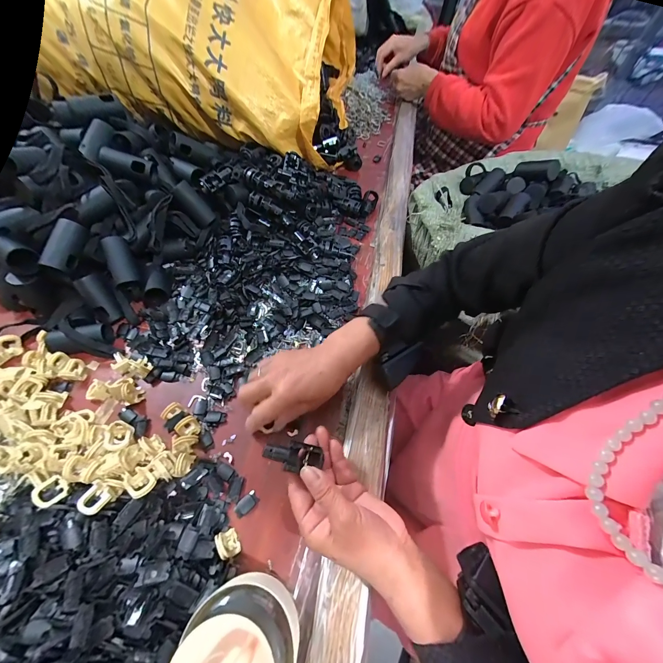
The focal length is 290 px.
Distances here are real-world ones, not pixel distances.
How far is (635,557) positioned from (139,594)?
1.081ft

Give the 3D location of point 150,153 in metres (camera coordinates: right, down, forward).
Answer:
(-0.264, -0.259, 0.425)

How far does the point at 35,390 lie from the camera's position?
323 millimetres

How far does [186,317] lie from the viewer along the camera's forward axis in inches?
15.55

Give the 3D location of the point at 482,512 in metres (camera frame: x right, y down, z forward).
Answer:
(0.100, 0.120, 0.193)

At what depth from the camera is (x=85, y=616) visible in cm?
22.1

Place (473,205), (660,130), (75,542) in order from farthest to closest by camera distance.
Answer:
(660,130) > (473,205) > (75,542)

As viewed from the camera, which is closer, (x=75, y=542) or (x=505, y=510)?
(x=505, y=510)

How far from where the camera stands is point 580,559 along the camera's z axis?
0.154 meters

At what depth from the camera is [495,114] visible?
0.573m

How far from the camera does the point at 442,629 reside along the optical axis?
0.670 feet

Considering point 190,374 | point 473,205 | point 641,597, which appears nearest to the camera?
point 641,597

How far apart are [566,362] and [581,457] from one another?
0.056 m

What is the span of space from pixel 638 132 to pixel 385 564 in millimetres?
2231

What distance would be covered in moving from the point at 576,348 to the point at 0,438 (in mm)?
507

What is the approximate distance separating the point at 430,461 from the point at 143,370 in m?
0.382

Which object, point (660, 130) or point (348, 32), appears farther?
point (660, 130)

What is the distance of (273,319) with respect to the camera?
0.391m

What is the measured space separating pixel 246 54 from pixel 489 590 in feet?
2.381

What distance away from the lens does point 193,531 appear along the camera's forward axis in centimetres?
26.5

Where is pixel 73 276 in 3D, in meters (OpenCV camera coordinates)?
(-0.321, -0.069, 0.364)

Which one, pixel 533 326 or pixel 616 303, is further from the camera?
pixel 533 326

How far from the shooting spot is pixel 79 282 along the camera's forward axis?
355 millimetres
